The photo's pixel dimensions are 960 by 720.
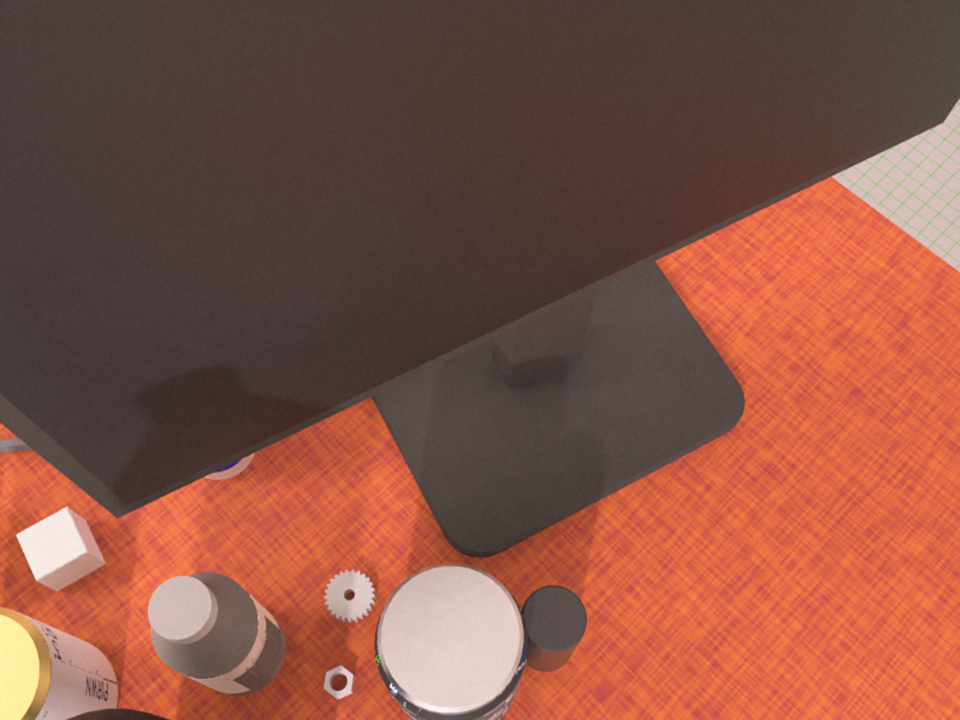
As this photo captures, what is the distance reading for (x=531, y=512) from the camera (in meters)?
0.627

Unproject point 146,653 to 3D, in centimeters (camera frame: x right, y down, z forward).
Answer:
(-20.0, 17.6, 60.1)

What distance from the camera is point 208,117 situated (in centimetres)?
29.8

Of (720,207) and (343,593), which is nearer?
(720,207)

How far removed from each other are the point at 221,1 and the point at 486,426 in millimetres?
416

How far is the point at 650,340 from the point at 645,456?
8.3cm

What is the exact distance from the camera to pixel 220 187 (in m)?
0.328

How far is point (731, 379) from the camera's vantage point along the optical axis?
665 millimetres

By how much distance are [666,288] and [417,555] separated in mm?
249

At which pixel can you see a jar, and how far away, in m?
(451, 644), 0.472 m

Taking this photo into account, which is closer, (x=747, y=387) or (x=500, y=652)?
(x=500, y=652)

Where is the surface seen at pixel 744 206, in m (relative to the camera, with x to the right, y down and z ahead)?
(0.149, -0.086, 0.564)

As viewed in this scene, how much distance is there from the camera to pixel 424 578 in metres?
0.485

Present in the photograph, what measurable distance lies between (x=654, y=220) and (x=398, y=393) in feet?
0.730

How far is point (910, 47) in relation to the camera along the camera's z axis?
49.5 cm

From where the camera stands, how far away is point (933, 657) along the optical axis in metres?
0.601

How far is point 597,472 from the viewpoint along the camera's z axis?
63.8 centimetres

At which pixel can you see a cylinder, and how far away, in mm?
(553,626), 528 mm

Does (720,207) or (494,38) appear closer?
(494,38)
